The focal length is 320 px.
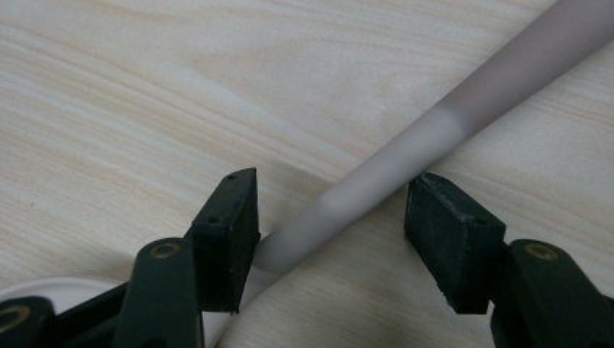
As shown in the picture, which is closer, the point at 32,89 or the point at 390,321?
the point at 390,321

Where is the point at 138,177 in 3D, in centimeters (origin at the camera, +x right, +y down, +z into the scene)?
(-6.5, 0.2, 12.2)

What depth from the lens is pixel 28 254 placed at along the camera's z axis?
125mm

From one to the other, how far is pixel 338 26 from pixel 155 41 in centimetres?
7.4

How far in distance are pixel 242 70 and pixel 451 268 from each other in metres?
0.10

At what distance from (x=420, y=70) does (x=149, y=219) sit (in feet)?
0.38

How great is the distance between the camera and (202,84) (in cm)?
12.2

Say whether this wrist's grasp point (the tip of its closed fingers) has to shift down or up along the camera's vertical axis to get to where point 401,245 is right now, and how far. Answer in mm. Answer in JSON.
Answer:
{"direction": "down", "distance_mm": 18}

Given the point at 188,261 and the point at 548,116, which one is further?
the point at 548,116

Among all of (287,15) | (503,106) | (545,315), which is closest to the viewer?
(545,315)

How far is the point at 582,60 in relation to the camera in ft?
0.33

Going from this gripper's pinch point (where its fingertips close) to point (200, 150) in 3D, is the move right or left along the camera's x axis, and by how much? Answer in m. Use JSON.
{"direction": "left", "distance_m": 0.049}

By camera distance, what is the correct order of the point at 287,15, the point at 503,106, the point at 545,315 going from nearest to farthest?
the point at 545,315, the point at 503,106, the point at 287,15

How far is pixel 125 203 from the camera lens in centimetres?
12.2

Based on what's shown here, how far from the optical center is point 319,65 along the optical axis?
0.384 ft

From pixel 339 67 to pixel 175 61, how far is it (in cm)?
6.5

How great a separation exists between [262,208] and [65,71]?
4.06 inches

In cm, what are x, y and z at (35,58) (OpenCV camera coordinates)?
(-11.6, -4.9, 13.4)

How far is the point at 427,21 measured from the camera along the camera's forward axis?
0.11 meters

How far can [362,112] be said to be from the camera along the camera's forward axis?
0.11 m

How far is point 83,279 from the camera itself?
0.10m

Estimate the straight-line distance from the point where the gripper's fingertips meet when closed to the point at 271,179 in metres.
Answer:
0.02

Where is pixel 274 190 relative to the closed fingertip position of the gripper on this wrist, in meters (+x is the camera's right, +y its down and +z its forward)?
(-0.020, 0.000, 0.002)

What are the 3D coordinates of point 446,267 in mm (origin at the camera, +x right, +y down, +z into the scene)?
(32, 22, 72)

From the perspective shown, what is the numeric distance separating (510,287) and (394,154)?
0.135ft

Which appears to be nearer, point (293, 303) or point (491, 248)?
point (491, 248)

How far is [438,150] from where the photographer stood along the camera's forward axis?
86 millimetres
